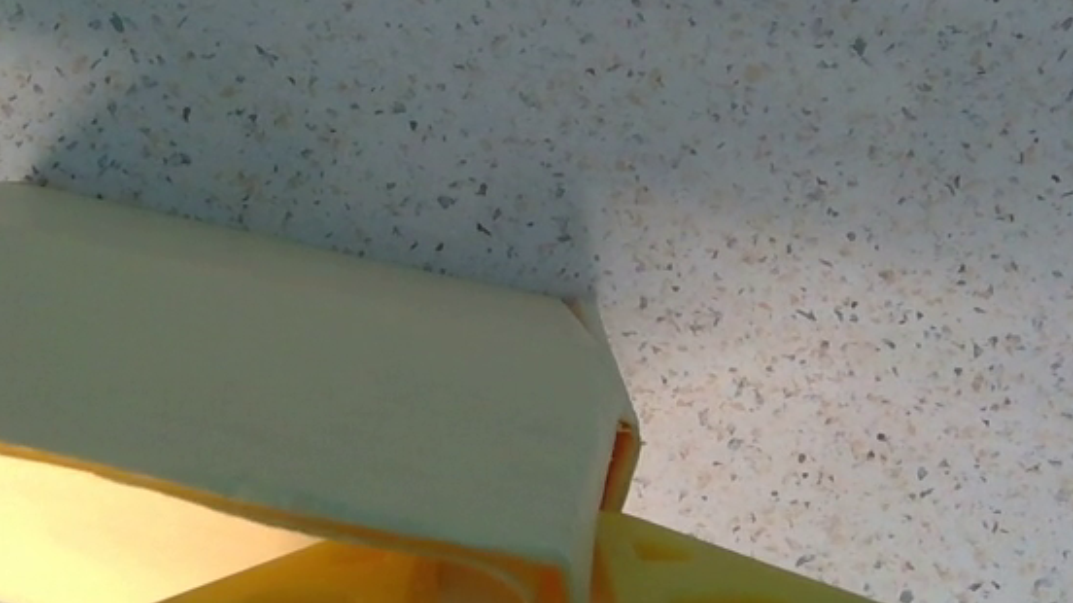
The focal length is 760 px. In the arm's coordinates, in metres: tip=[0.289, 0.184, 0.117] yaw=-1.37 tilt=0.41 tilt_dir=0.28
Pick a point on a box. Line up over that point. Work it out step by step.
Box: pixel (220, 358)
Where the gripper would land: (506, 551)
Error right in the image ≈ -0.037 m
Error up in the image ≈ 0.023 m
Image right, in the arm's axes = (cos(yaw), sin(yaw)) = (cos(-1.37), sin(-1.37)) = (0.199, -0.980)
Image up, in the arm's axes = (-sin(yaw), cos(yaw)) = (0.980, 0.199)
Move = error right · image right + error up · image up = -0.037 · (0.199, -0.980) + 0.023 · (0.980, 0.199) = (0.015, 0.041) m
Target = tip + move = (0.289, 0.184) + (0.015, 0.041) = (0.304, 0.225) m
Distance to move = √(0.015² + 0.041²) = 0.044 m
Lined up to begin with (within 0.02 m)? 0.044 ≥ 0.02, so no
